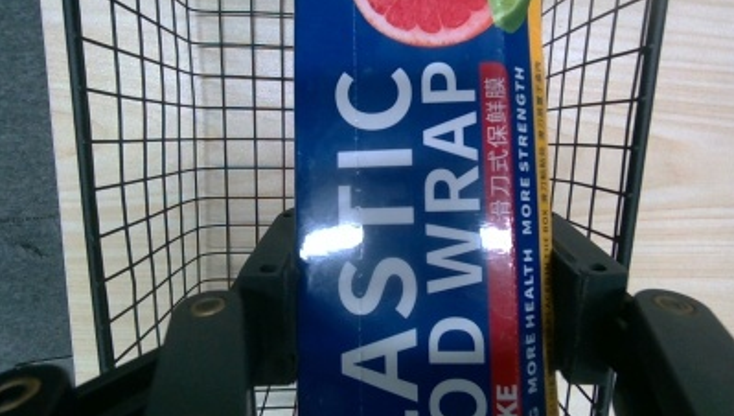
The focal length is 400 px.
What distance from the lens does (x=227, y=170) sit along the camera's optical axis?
0.18 m

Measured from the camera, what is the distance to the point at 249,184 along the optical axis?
7.15 inches

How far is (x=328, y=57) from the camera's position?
0.231 ft

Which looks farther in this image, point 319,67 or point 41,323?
point 41,323

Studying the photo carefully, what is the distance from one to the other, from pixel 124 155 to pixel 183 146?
0.03m

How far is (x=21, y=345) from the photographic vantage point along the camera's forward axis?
82.8 centimetres

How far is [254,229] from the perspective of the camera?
0.18 meters

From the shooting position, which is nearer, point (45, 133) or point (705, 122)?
point (705, 122)

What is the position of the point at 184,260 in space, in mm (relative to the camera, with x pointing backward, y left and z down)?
(-185, 84, 24)

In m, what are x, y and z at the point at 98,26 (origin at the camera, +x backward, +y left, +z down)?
(-0.167, 0.112, -0.075)

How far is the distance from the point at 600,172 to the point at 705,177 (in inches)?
2.15

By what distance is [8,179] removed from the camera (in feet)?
2.52

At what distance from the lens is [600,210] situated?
0.631 feet

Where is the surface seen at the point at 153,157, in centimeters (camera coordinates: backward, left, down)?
(-17.6, 9.4, -2.2)

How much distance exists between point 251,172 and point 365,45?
4.83 inches

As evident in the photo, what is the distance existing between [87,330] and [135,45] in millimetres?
135

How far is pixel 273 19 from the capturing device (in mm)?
170

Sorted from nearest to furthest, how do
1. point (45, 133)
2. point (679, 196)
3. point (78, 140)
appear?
point (78, 140)
point (679, 196)
point (45, 133)

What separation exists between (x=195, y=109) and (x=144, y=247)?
2.66 inches

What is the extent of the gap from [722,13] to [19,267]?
1.07 m

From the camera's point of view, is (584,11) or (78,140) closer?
(78,140)

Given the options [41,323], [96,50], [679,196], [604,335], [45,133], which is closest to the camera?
[604,335]

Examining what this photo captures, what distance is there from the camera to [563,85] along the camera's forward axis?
180mm
